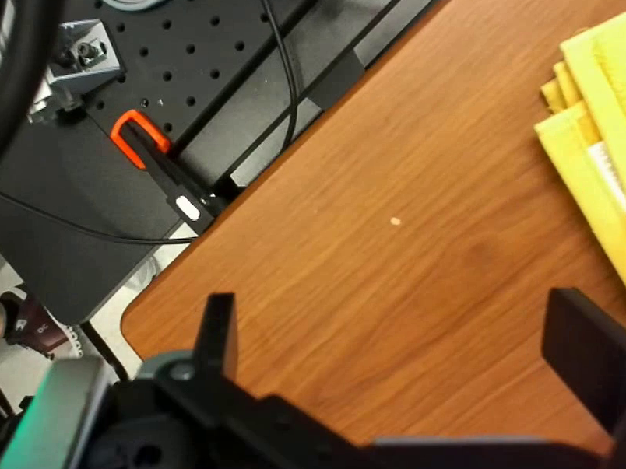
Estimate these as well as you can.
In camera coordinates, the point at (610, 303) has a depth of 0.325 meters.
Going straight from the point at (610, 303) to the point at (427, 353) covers 0.106 meters.
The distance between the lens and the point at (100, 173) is 0.435 meters.
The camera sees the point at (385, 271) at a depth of 0.351 meters.
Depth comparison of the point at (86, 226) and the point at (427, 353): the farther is the point at (86, 226).
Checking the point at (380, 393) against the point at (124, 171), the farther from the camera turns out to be the point at (124, 171).
